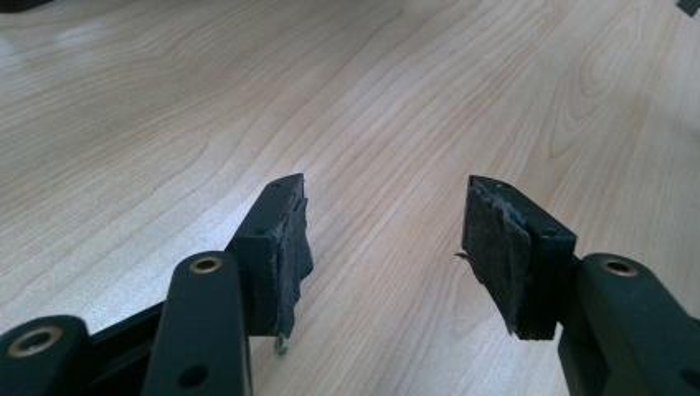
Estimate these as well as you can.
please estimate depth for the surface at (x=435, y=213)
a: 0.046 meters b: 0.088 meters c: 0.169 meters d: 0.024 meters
c: 0.169 meters
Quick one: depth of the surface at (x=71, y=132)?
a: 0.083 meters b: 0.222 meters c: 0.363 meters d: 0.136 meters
d: 0.136 meters
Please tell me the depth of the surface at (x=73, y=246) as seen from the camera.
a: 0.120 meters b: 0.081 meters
a: 0.120 meters
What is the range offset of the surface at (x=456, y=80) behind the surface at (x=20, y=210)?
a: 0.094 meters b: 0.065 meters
a: 0.094 meters
